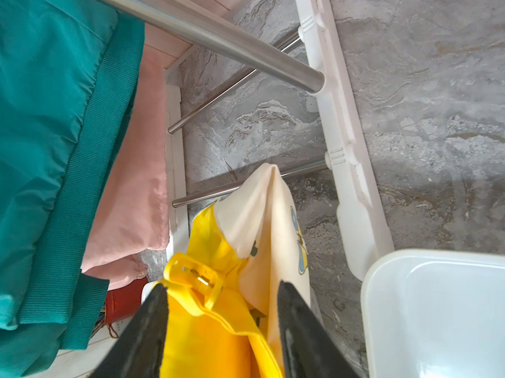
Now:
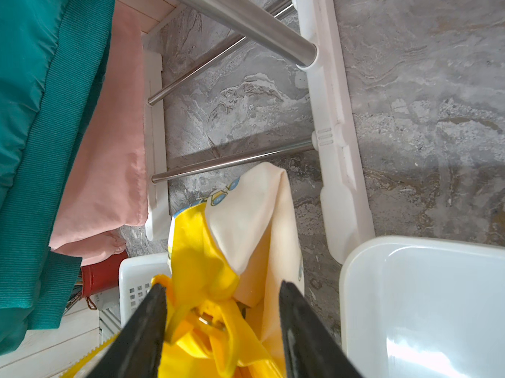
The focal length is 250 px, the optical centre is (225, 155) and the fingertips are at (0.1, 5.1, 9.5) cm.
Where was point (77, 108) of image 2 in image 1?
[109, 139]
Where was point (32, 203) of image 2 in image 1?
[69, 225]
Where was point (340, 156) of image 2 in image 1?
[353, 174]
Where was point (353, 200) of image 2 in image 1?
[369, 216]
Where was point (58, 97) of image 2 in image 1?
[94, 129]
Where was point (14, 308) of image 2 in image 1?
[52, 323]
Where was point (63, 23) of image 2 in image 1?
[101, 67]
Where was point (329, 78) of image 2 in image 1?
[338, 101]
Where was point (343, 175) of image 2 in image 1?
[357, 192]
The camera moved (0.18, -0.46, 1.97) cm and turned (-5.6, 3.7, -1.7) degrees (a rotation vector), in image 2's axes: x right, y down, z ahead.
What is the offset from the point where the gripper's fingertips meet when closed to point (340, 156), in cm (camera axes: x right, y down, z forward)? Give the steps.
Match in image 1: (353, 174)
Lens distortion: small
Corrected for the turn = (353, 174) rotated by (5.6, -3.7, 1.7) degrees = (333, 153)
Shift in x = 333 - 340 = -7 px, too small to triangulate
Estimated depth: about 24.5 cm
Right of the camera = (x - centre x) * depth / focal length = (340 - 225) * 24.5 / 250 = 11.3 cm
Down from the camera = (y - centre y) * depth / focal length = (156 - 155) * 24.5 / 250 = 0.1 cm
Offset = (right, down, depth) - fingertips = (11.3, 0.1, 24.5) - (0.1, 5.1, 9.5) = (11.2, -5.0, 15.0) cm
Between the fingers? no
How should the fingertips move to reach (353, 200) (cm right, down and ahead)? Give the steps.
Match in image 1: (369, 216)
Lens distortion: small
Corrected for the turn = (369, 216) rotated by (5.6, -3.7, 1.7) degrees = (344, 193)
Shift in x = 344 - 353 = -9 px, too small to triangulate
Estimated depth: about 23.4 cm
Right of the camera: about 12.1 cm
Down from the camera: about 3.9 cm
Offset = (right, down, depth) - fingertips = (12.1, 3.9, 23.4) - (0.1, 5.1, 9.5) = (12.0, -1.2, 13.9) cm
Between the fingers? no
